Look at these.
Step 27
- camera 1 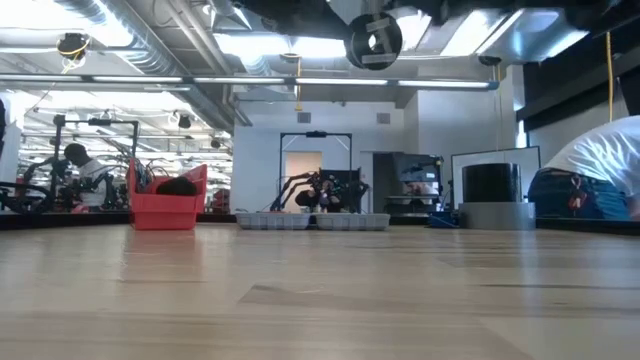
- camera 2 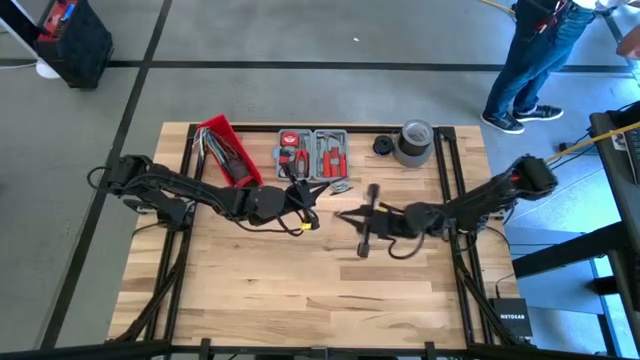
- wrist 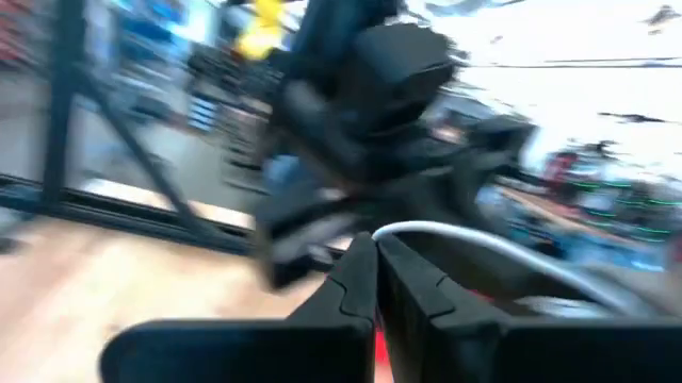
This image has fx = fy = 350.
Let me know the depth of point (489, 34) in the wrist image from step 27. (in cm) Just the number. 356.8
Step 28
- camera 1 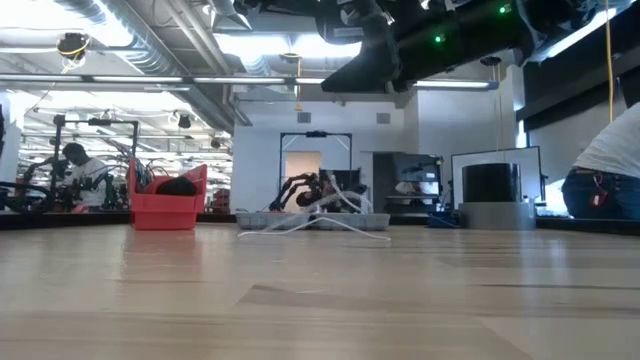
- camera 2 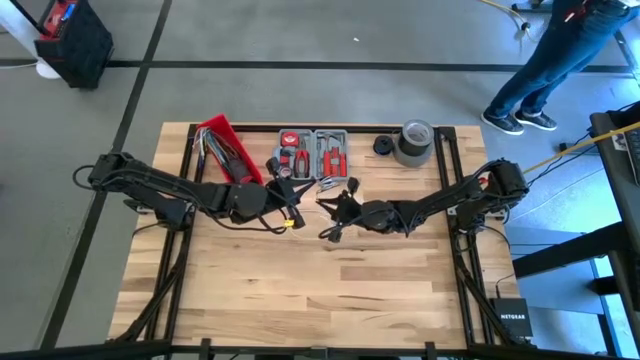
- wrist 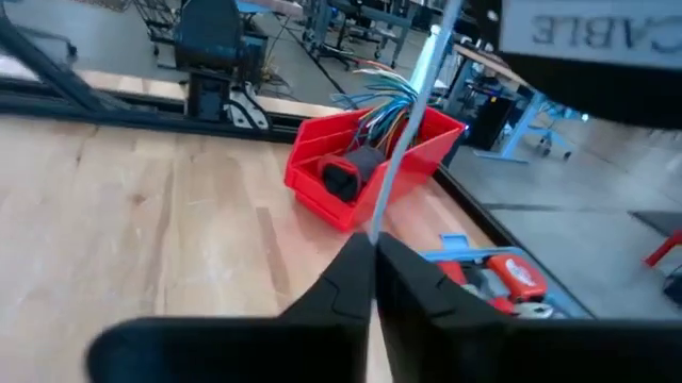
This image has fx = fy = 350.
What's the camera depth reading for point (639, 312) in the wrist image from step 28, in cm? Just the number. 184.3
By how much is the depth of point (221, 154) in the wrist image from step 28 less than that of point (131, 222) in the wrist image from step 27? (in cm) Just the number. 8.8
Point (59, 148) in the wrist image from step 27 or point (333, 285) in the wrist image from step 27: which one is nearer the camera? point (333, 285) in the wrist image from step 27
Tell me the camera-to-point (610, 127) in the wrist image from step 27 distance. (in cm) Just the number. 335.8
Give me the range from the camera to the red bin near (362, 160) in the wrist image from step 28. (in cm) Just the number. 39.4
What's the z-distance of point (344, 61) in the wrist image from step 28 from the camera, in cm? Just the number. 414.1
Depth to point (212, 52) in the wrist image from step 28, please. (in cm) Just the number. 42.9
